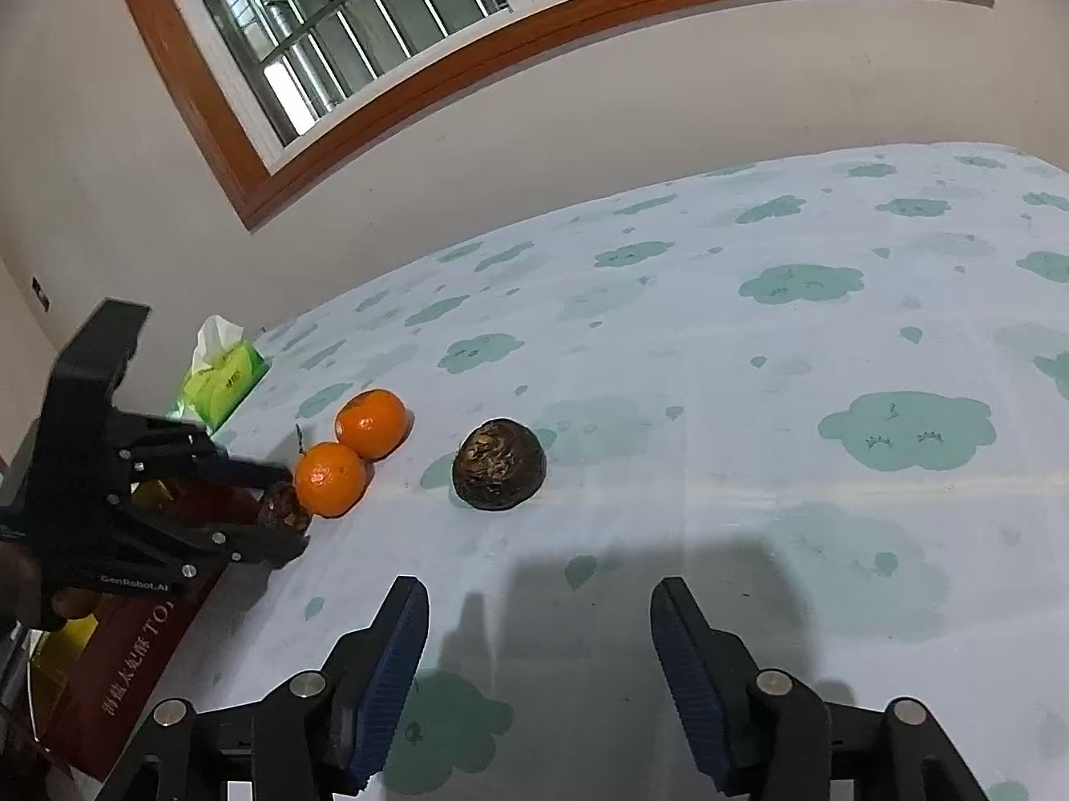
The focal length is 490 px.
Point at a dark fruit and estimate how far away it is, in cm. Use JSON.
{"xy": [498, 468], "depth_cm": 18.8}
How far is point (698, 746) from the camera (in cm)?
7.3
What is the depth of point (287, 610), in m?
0.209
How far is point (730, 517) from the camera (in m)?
0.151
